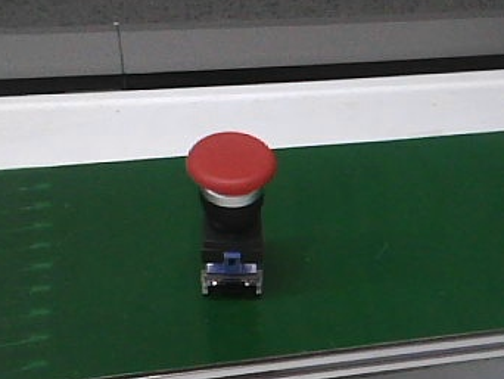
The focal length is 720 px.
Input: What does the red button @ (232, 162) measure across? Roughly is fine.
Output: Around 4 cm
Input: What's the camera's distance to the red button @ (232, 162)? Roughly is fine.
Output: Around 30 cm
